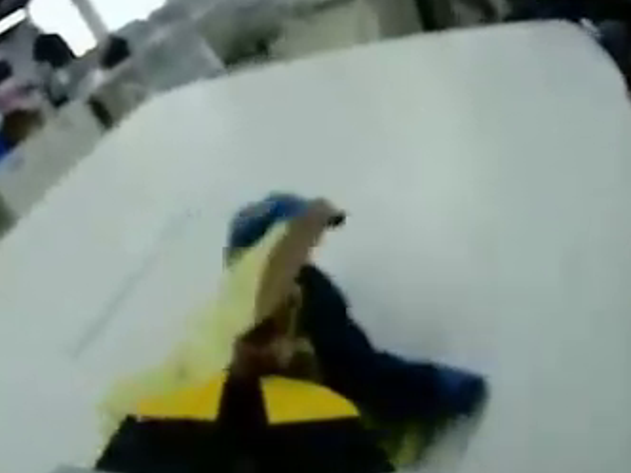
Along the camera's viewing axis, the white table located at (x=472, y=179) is 0.38 m out.
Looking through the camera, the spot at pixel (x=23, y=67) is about 4.52 m away.
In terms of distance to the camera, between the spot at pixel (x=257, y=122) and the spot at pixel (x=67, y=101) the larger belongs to the spot at pixel (x=67, y=101).
